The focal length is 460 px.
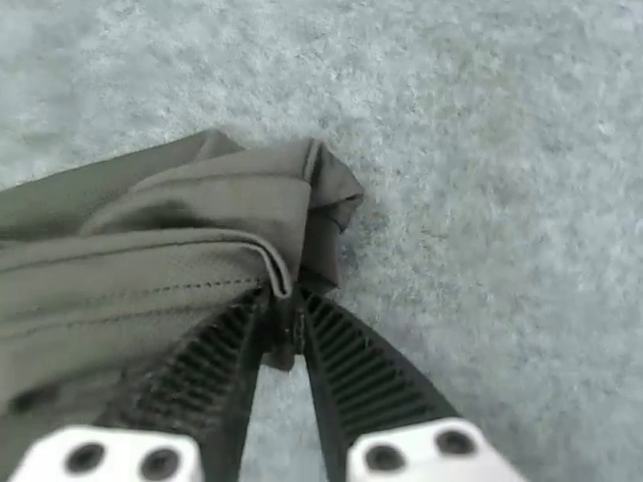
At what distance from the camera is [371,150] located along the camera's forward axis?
0.18m

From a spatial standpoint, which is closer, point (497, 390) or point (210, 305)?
point (210, 305)

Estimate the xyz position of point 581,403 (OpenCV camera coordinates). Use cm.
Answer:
(10.2, 6.5, 17.6)

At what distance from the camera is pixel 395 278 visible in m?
0.17

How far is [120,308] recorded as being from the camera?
139 millimetres

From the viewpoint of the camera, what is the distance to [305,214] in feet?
0.47

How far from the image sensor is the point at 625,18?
203 millimetres

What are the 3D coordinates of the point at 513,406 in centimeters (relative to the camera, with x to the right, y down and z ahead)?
(7.4, 6.4, 17.1)

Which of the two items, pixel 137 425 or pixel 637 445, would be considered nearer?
pixel 137 425

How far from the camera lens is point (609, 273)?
18.7 centimetres

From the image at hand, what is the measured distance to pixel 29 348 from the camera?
0.14 metres

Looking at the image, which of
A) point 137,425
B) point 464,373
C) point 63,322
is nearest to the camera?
point 137,425

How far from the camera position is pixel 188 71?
17.5 cm

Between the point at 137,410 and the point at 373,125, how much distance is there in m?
0.14

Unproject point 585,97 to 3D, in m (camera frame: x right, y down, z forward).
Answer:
(0.115, -0.058, 0.196)

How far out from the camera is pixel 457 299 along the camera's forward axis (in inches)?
6.90

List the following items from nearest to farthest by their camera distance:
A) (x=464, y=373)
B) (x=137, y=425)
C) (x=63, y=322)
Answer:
(x=137, y=425) → (x=63, y=322) → (x=464, y=373)

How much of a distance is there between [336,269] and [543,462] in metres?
0.10

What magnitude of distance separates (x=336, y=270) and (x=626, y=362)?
123mm

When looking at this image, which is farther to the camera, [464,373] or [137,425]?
[464,373]

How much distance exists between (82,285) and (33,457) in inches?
3.06

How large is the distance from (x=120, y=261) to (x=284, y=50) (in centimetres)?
10.2

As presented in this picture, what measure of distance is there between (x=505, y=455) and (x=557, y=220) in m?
0.09
